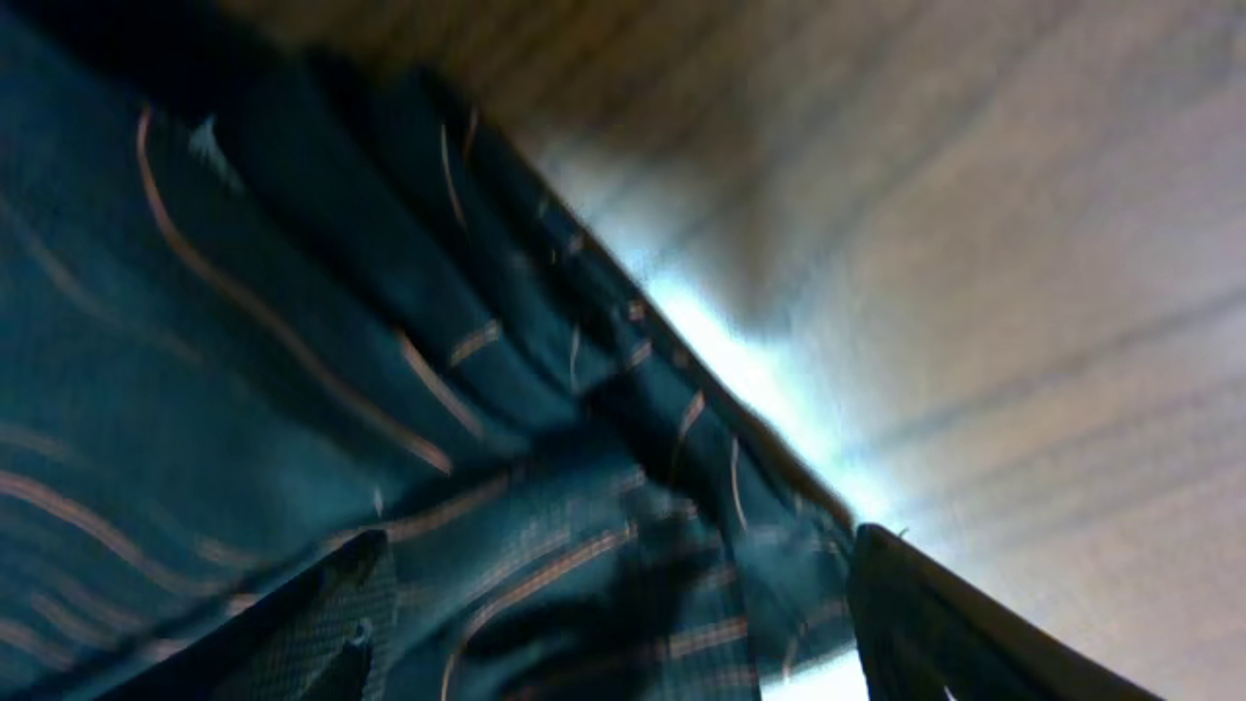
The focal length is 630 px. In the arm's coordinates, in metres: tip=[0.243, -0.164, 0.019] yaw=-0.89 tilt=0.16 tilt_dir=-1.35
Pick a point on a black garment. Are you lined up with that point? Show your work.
Black garment: pixel (392, 478)
Where the gripper would land: (594, 452)
Offset right in the image ≈ -0.038 m
Offset up in the image ≈ -0.003 m
Image right, in the arm's axes = (cos(yaw), sin(yaw)) = (cos(-0.89), sin(-0.89)) = (0.629, -0.777)
Image up, in the arm's axes = (-sin(yaw), cos(yaw)) = (0.777, 0.629)
Move = offset right × image right + offset up × image up = -0.038 × (0.629, -0.777) + (-0.003) × (0.777, 0.629) = (-0.026, 0.028) m
New position = tip + move = (0.243, -0.164) + (-0.026, 0.028) = (0.217, -0.136) m
Distance to move = √((-0.026)² + 0.028²) = 0.038 m
Lined up (within 0.02 m)? 0.038 ≥ 0.02, so no
